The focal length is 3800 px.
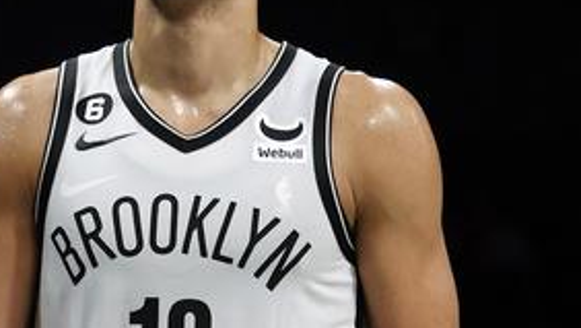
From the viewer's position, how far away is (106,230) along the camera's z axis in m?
6.68

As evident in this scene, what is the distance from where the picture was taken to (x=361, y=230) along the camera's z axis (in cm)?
673

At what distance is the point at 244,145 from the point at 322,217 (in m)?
0.23

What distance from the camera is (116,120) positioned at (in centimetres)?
691

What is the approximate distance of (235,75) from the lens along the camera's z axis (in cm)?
705

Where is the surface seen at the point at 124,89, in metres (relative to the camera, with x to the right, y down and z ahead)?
(-0.31, -0.14, 7.02)

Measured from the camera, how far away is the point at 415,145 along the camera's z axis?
6745mm

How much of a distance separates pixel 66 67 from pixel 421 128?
2.42 ft

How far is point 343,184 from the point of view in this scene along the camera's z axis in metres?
6.72

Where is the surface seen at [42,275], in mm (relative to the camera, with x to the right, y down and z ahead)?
(-448, 201, 6847)

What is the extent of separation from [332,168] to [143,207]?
1.13ft

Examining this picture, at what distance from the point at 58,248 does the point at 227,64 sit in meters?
0.52

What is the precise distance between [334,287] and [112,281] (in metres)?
0.40

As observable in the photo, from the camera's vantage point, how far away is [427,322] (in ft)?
22.0

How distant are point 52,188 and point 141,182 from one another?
6.9 inches

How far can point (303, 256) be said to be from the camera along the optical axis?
6.64 metres

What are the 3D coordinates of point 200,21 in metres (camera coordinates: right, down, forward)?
(-0.17, -0.26, 7.01)

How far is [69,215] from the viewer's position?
673 centimetres
